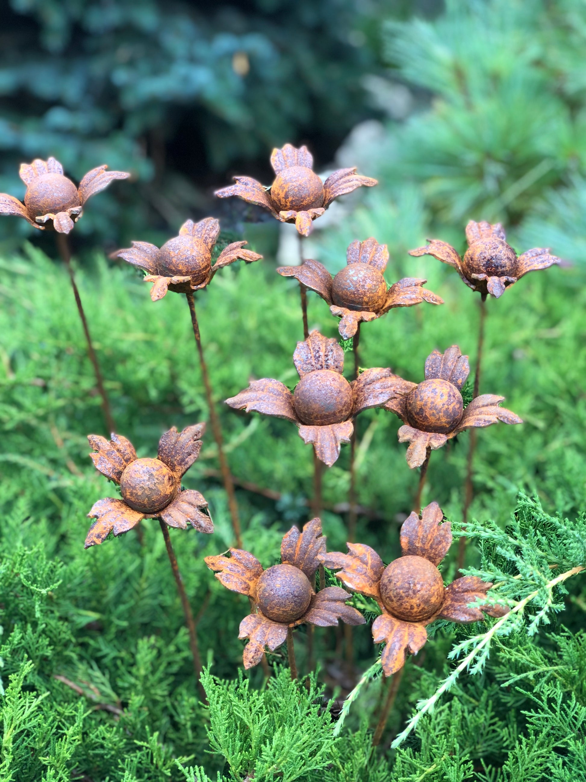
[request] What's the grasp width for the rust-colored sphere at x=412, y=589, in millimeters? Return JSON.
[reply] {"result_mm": 37}
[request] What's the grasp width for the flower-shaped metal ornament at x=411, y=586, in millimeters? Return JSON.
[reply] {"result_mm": 83}
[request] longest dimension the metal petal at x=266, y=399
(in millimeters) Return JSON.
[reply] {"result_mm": 38}
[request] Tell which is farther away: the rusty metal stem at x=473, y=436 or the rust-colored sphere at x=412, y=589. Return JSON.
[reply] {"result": "rusty metal stem"}
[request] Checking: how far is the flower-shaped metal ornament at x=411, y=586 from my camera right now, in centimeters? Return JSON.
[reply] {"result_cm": 55.0}
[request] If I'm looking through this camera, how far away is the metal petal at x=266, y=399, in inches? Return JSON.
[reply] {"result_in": 23.2}
